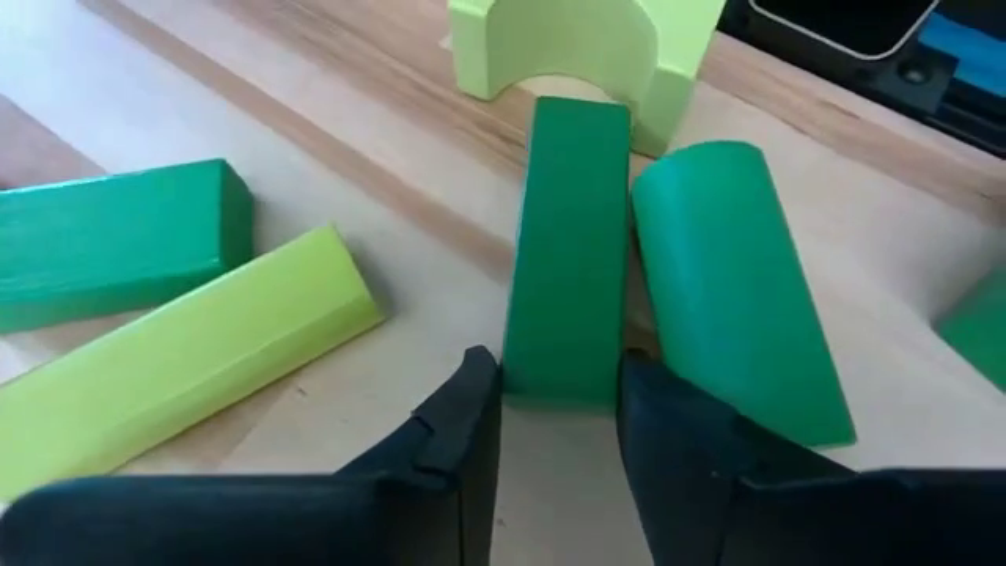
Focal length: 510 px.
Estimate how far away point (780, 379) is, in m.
0.085
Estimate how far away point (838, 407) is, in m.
0.084
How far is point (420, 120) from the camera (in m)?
0.139
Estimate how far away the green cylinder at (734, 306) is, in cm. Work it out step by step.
True span ≈ 2.8 cm
Endpoints: (658, 331), (806, 283)
Apparent span = √((806 - 658)² + (331 - 283)²) = 156 px
Distance from the camera = focal length · true span / apparent span = 510 · 2.8 / 156 = 9.2 cm
